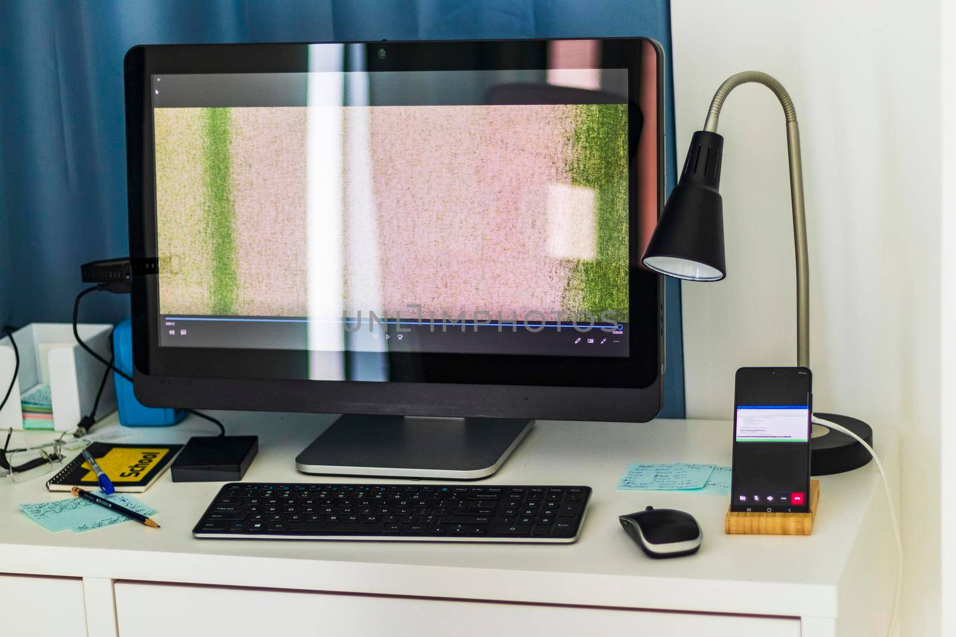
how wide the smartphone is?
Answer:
Maybe 0.07 m.
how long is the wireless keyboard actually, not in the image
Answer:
I'd say 0.38 m.
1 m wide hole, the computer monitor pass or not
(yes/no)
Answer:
yes
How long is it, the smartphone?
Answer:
I'd say 0.14 m.
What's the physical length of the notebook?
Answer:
0.16 m or so.
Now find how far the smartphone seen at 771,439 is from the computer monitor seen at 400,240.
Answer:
Estimated: 0.45 m.
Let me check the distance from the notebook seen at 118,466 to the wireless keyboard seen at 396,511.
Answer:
Roughly 0.37 m in a straight line.
